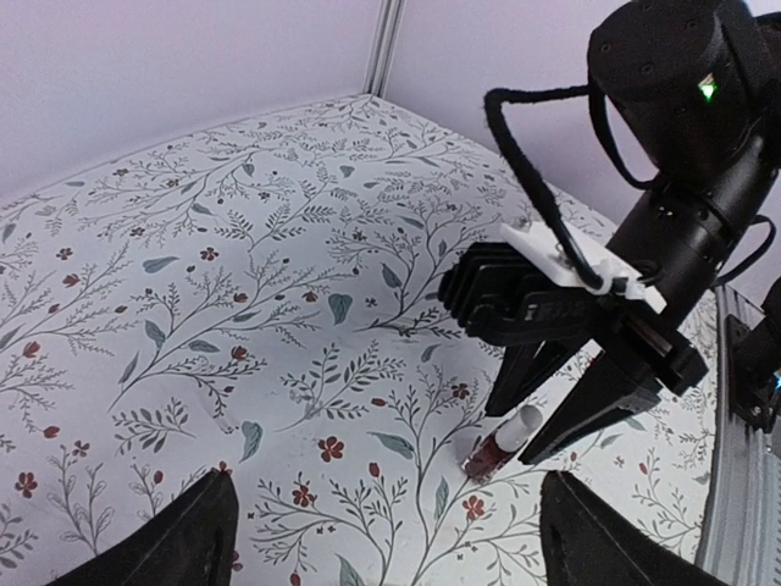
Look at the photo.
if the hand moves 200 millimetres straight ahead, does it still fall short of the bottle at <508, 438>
no

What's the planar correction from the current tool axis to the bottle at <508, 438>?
right: 68 millimetres and down: 83 millimetres

